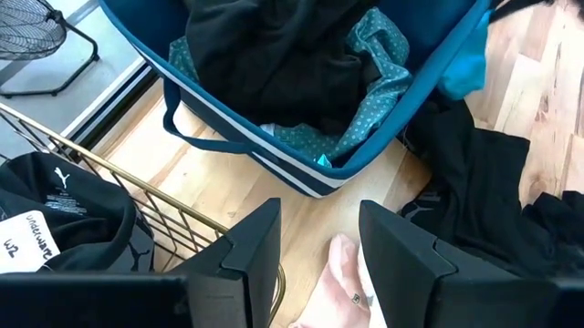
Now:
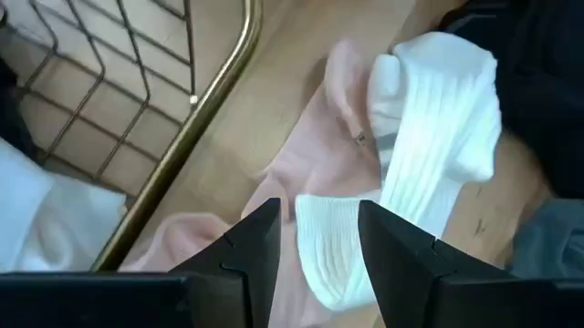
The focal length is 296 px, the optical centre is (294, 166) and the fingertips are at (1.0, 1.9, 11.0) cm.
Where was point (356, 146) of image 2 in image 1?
[354, 303]
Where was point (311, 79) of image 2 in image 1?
[323, 255]
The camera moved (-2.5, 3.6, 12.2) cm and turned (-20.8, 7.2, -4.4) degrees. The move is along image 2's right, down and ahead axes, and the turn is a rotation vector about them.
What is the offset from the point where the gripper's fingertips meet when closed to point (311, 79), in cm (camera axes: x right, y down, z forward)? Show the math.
Same point in image 1: (323, 255)
Lens distortion: small
Corrected for the turn = (323, 255) rotated by (20.8, -7.2, 4.4) degrees = (282, 145)
Parallax in y = 145 - 79 = 66 px
Pixels from centre = 145 - 166 = -21 px
Depth = (focal length * move down - pixels from centre * move ahead) / parallax = (296 * 3.6 - (-21) * 12.2) / 66 = (1065.6 - (-256.2)) / 66 = 1321.8 / 66 = 20.0 cm
Right of the camera = (x - centre x) * depth / focal length = (311 - 294) * 20.0 / 296 = 1.1 cm
Down from the camera = (y - centre y) * depth / focal length = (79 - 166) * 20.0 / 296 = -5.9 cm
Offset = (right, down, depth) - fingertips = (1.1, -5.9, 20.0) - (1.0, 1.9, 11.0) = (0.1, -7.8, 9.0) cm
Would the fingertips close on that exact spot? no
